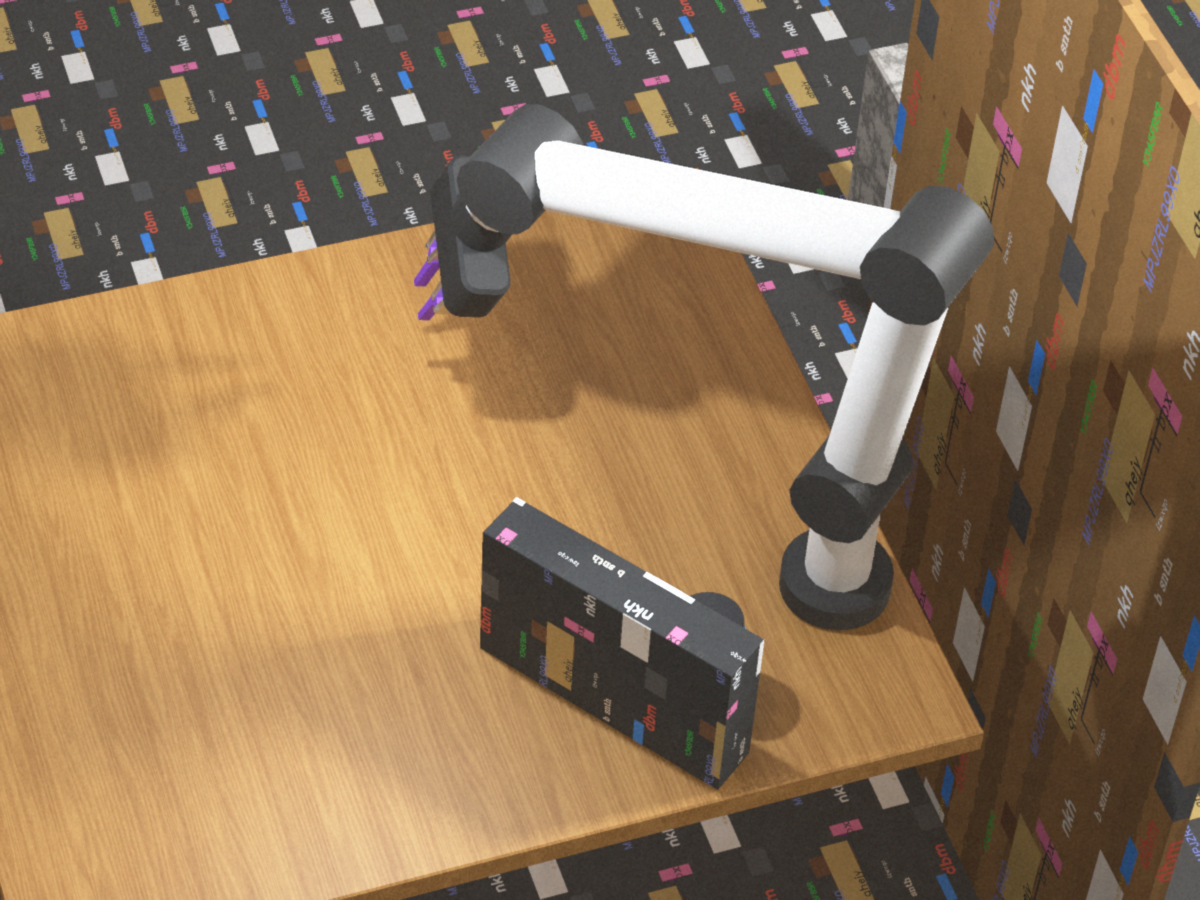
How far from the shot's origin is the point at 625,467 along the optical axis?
10.925 feet

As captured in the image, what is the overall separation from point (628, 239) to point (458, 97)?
1425mm

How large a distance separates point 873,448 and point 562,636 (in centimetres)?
34.2

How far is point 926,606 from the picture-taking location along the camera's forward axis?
12.992 feet

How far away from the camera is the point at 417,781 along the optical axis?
10.052 ft

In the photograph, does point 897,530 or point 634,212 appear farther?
point 897,530

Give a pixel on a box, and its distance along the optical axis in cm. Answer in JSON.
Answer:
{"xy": [619, 642], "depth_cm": 301.2}

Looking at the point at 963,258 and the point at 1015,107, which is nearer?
the point at 963,258

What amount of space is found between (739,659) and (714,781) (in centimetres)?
16.9

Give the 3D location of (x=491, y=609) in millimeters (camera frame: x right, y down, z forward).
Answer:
(-104, 153, 3111)

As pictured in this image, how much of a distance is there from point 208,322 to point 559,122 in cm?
58.0

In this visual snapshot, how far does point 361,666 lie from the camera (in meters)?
3.149

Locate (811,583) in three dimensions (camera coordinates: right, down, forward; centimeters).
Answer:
(20.8, 13.1, 319.6)

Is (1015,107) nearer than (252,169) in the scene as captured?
Yes

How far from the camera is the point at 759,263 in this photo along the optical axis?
4713mm

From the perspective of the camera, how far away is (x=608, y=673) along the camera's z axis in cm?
305.7

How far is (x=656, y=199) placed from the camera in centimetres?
294.0

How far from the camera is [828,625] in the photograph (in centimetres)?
319.4
